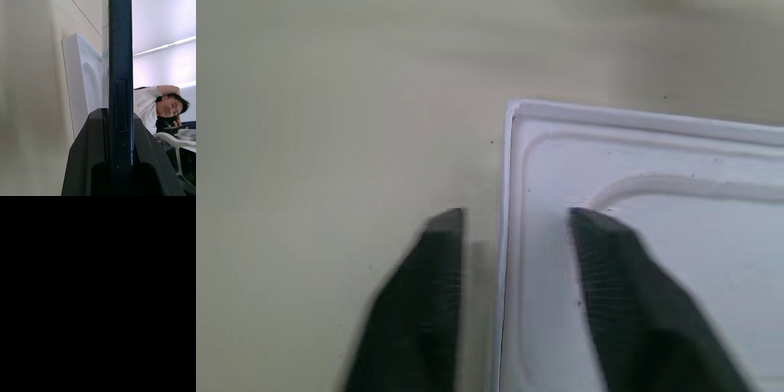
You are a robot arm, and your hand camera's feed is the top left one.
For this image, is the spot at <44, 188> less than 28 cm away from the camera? yep
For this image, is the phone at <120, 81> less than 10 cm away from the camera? yep
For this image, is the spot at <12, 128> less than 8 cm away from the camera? nope
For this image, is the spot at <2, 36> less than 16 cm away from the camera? yep
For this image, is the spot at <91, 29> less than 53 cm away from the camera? yep
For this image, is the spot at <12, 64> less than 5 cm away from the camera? nope
